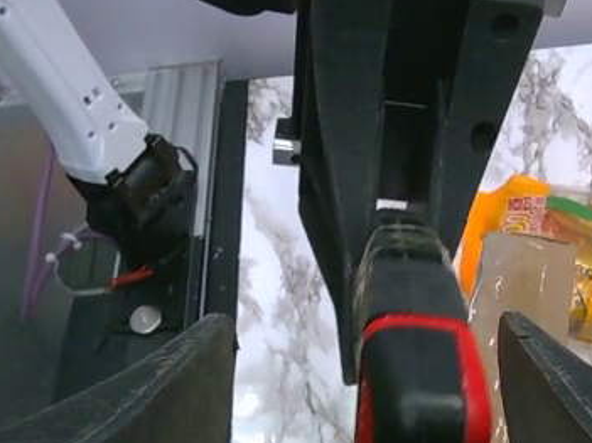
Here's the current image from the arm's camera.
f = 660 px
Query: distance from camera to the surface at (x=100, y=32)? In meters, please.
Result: 0.859 m.
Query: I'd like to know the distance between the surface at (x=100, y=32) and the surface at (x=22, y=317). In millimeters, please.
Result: 370 mm.
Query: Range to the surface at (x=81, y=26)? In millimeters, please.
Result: 850 mm.
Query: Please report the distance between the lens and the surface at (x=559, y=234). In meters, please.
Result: 0.547 m.
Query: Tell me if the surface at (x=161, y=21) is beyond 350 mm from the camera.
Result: Yep.
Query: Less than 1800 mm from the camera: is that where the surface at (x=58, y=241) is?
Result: Yep.
